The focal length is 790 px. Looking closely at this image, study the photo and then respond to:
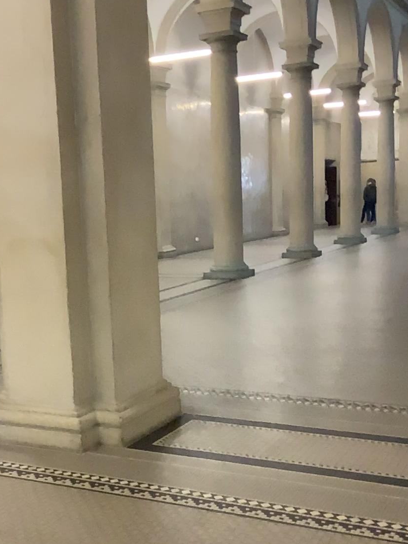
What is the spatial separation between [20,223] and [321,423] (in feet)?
7.32

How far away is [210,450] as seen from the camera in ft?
15.1

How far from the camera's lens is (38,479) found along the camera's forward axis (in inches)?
166

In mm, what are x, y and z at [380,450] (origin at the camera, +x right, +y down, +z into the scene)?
(999, 1008, 4493)

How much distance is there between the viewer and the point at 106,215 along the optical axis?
4.93 meters

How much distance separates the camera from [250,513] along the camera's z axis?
12.2 ft

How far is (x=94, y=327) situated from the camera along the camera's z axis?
15.9ft

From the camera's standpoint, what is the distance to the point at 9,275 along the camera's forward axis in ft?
16.1

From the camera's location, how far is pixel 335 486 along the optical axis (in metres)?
4.02

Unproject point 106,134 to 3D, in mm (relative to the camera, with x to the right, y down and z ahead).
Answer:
(-608, -853, 4889)

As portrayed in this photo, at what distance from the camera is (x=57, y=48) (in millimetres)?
4759

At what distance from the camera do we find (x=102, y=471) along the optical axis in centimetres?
428

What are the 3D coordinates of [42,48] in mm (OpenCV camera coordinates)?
(-970, -1341, 4746)
